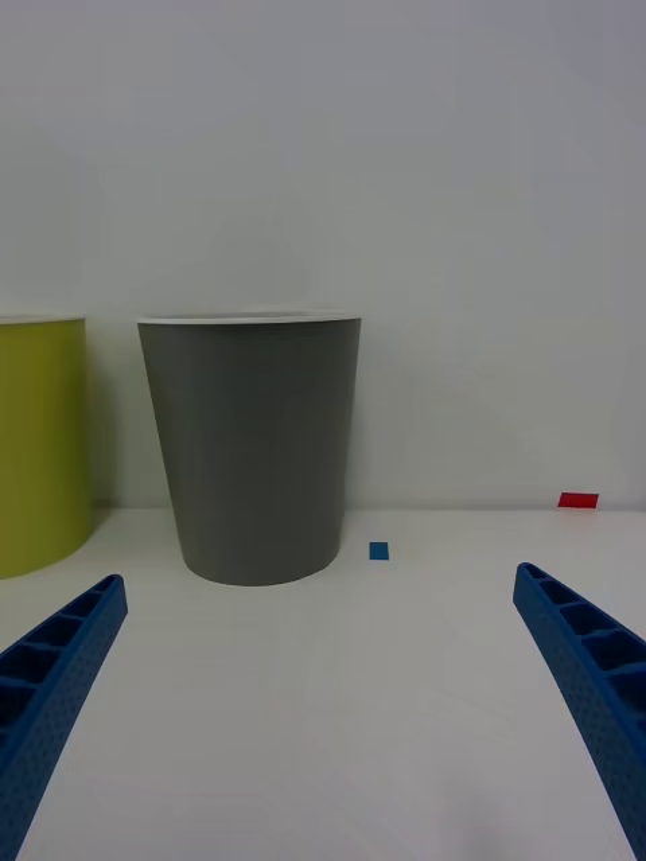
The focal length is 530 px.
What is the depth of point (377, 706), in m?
0.323
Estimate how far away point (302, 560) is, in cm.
46.3
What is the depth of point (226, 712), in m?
0.319
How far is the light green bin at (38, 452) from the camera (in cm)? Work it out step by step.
Actual size ~ 22.7 cm
Opposite edges: (47, 319), (47, 565)
Size in the image = 565 - 319 = 246 px
Distance from the camera = focal length * actual size / size in the image = 530 * 22.7 / 246 = 48.9 cm
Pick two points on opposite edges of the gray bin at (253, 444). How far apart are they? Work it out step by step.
Actual size ~ 16.2 cm
Opposite edges: (162, 449), (347, 449)
Size in the image = 347 - 162 = 185 px
